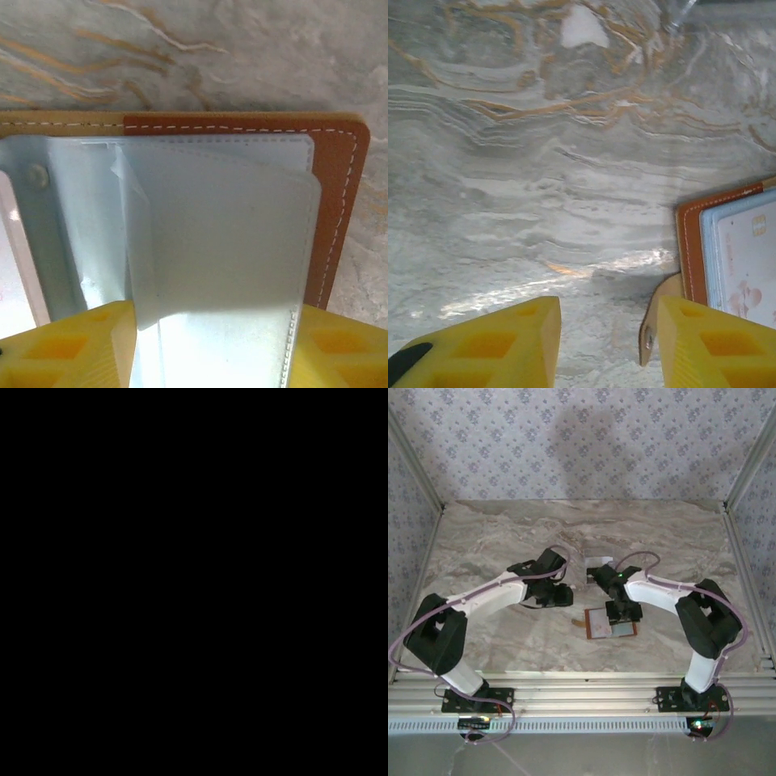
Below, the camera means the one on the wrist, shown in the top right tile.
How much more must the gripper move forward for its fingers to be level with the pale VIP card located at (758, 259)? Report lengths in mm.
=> ~83 mm.
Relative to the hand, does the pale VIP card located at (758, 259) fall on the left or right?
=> Right.
